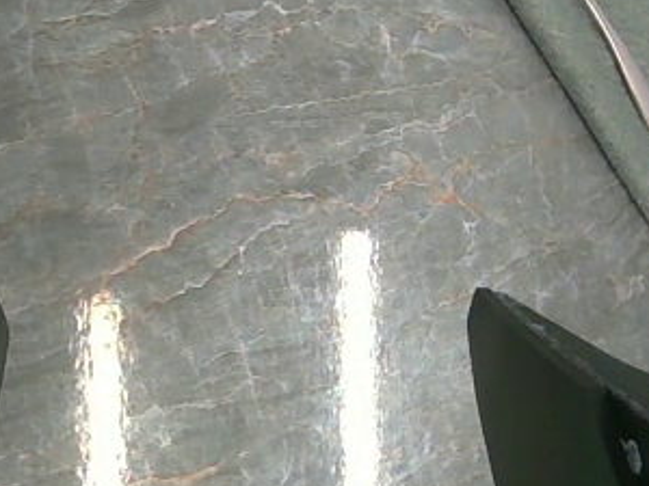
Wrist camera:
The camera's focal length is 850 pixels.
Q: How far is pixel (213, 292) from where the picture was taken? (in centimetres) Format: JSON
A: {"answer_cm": 35.1}
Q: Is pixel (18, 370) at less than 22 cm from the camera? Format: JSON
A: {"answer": false}
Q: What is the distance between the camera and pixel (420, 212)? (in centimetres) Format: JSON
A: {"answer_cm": 41.2}
